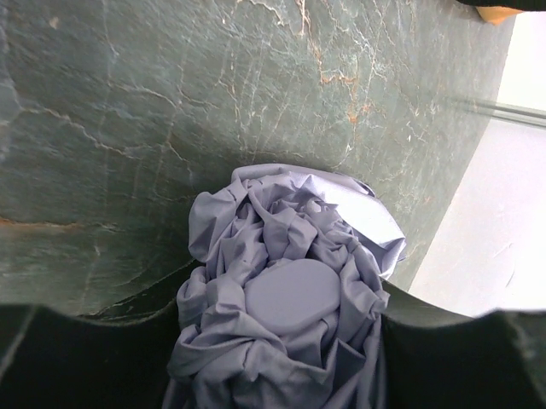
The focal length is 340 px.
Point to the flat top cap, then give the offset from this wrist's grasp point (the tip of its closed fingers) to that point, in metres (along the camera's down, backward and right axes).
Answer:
(292, 295), offset (0.004, 0.061, 0.006)

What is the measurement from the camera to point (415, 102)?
29.5 cm

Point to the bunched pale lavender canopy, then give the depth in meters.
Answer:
(290, 256), 0.099 meters

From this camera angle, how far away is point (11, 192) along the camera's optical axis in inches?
3.16

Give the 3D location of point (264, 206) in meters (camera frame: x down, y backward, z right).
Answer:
(0.000, -0.115, -0.005)

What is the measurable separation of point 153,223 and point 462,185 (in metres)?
0.812

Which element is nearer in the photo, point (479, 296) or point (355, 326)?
point (355, 326)

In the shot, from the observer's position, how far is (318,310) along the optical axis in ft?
0.278

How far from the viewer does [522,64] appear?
64.3 cm

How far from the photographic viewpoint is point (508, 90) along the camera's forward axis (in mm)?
726

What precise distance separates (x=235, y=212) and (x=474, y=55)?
435 millimetres

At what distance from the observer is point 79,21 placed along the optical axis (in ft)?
0.257

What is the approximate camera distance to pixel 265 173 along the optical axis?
13.0 centimetres

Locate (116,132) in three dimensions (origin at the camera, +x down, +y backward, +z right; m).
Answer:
(-0.021, -0.095, -0.046)

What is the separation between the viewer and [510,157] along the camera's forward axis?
0.757 metres

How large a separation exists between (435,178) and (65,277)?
0.499m

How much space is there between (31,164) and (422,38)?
26.8cm

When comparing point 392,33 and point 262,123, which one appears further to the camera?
point 392,33
